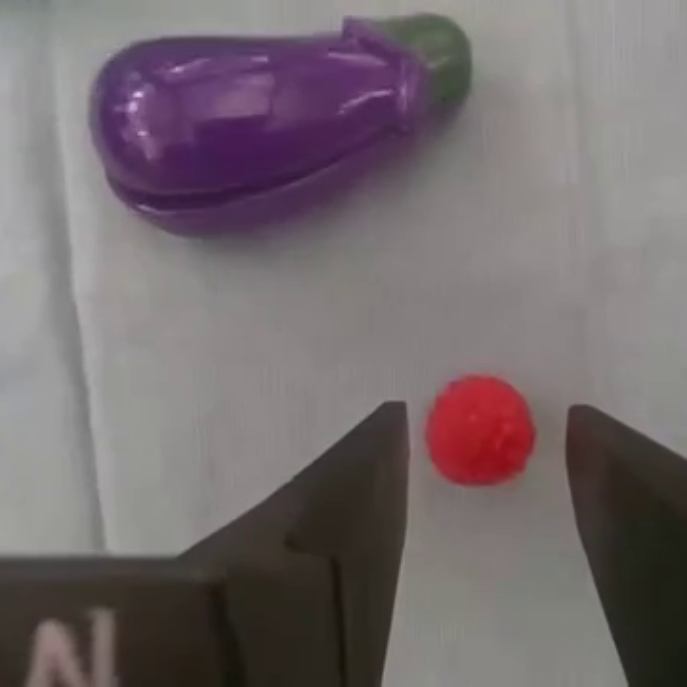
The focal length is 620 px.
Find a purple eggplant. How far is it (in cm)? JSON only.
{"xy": [241, 123], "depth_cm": 10.6}
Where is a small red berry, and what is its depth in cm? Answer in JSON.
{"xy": [479, 420], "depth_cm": 12.0}
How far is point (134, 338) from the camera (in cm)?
13.1
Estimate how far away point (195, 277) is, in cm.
13.2
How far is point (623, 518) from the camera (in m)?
0.085
